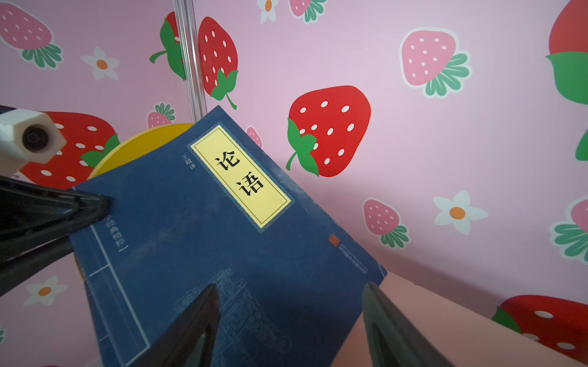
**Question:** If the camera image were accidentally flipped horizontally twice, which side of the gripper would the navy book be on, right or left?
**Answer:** left

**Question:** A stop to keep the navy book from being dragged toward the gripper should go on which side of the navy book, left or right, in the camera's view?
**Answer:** right

